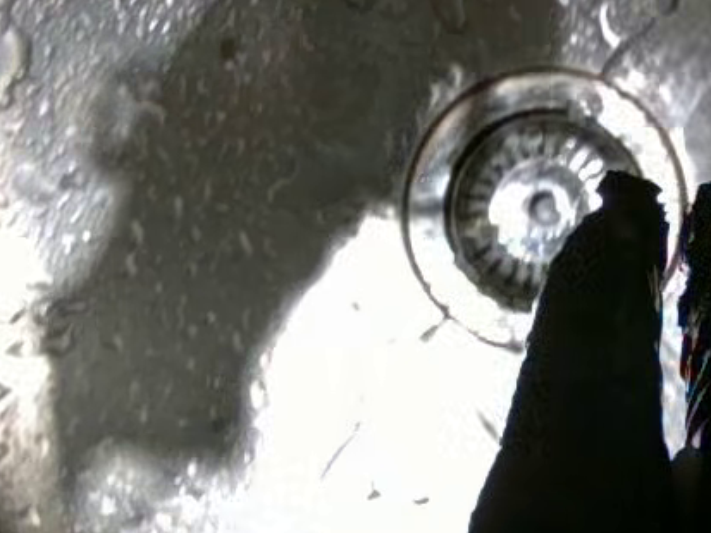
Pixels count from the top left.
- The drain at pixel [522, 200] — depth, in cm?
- The drain at pixel [522, 200] sits about 44.3 cm away.
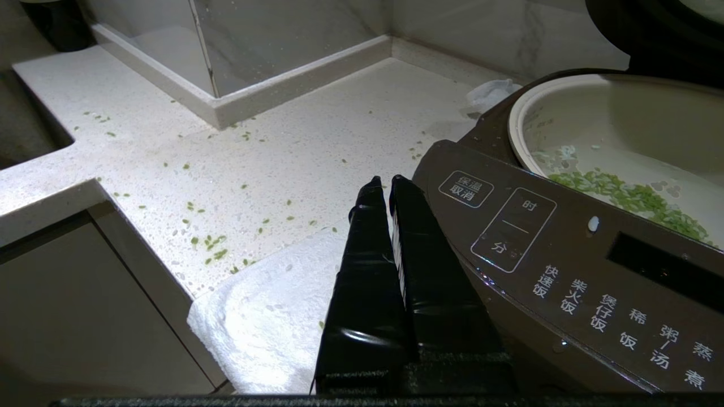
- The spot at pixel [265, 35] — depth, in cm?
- The spot at pixel [265, 35] sits about 55.6 cm away.
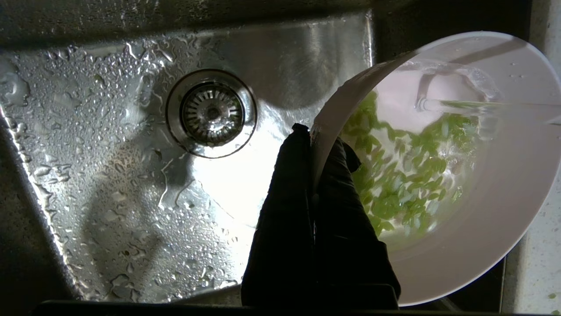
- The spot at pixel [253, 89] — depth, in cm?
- The spot at pixel [253, 89] sits about 36.6 cm away.
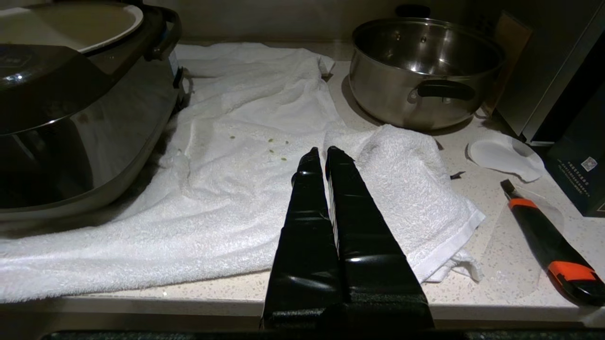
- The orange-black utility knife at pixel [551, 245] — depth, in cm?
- The orange-black utility knife at pixel [551, 245] sits about 35.5 cm away.
